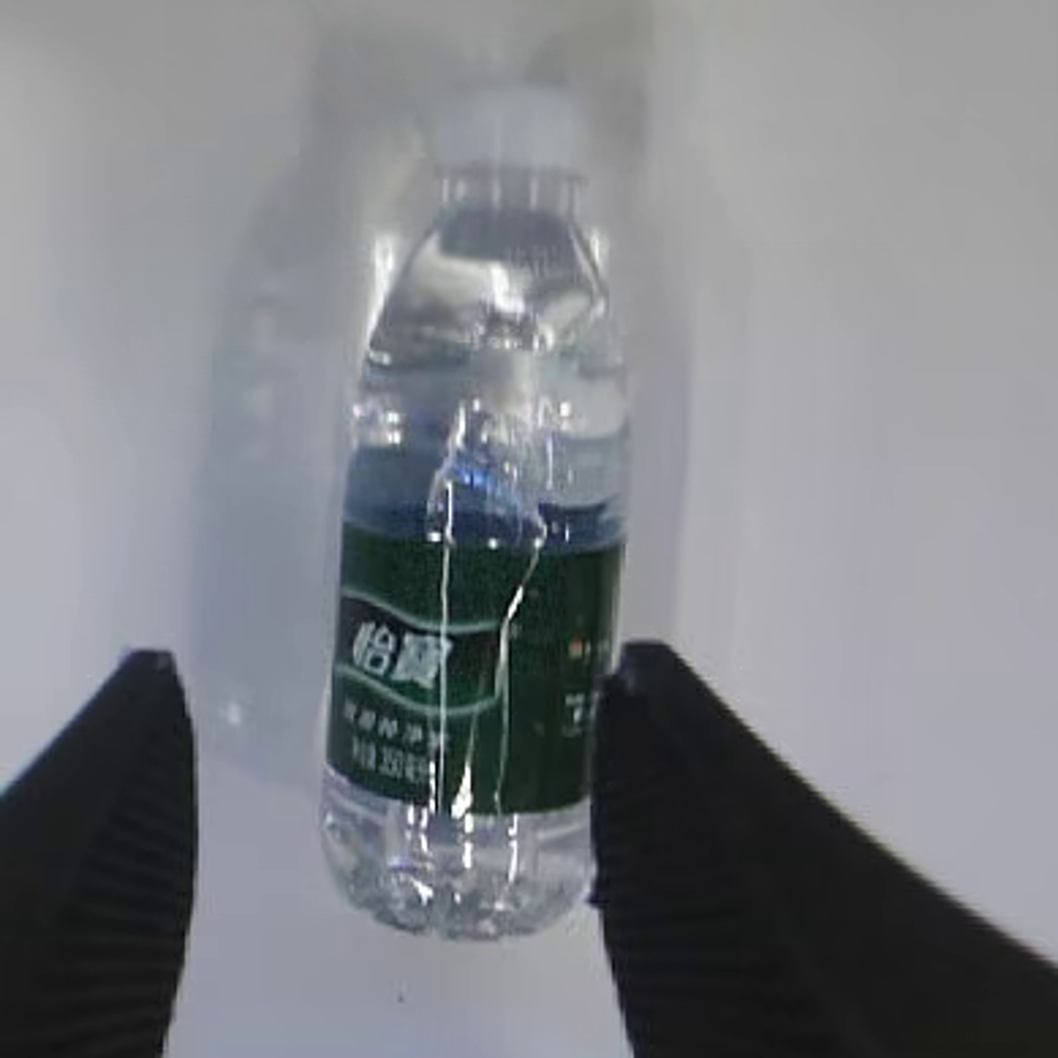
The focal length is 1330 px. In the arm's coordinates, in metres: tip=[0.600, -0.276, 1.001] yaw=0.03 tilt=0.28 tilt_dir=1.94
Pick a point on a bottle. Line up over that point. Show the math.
Bottle: pixel (485, 490)
Where the gripper would land: (439, 416)
Offset right in the image ≈ 0.010 m
Offset up in the image ≈ -0.014 m
Image right, in the arm's axes = (cos(yaw), sin(yaw)) = (cos(0.03), sin(0.03)) = (1.000, 0.030)
Image up, in the arm's axes = (-sin(yaw), cos(yaw)) = (-0.030, 1.000)
Move = offset right × image right + offset up × image up = 0.010 × (1.000, 0.030) + (-0.014) × (-0.030, 1.000) = (0.010, -0.014) m
Goal = tip + move = (0.600, -0.276) + (0.010, -0.014) = (0.610, -0.290) m
Distance to move = √(0.010² + (-0.014)²) = 0.017 m
Lined up before moving (within 0.02 m)? 0.017 < 0.02, so yes
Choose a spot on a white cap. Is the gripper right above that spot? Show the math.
White cap: pixel (515, 123)
Where the gripper would land: (439, 416)
Offset right in the image ≈ 0.015 m
Offset up in the image ≈ 0.057 m
Image right, in the arm's axes = (cos(yaw), sin(yaw)) = (cos(0.03), sin(0.03)) = (1.000, 0.030)
Image up, in the arm's axes = (-sin(yaw), cos(yaw)) = (-0.030, 1.000)
Move = offset right × image right + offset up × image up = 0.015 × (1.000, 0.030) + 0.057 × (-0.030, 1.000) = (0.013, 0.057) m
Goal = tip + move = (0.600, -0.276) + (0.013, 0.057) = (0.613, -0.219) m
Distance to move = √(0.013² + 0.057²) = 0.058 m
Lined up (within 0.02 m)? 0.058 ≥ 0.02, so no
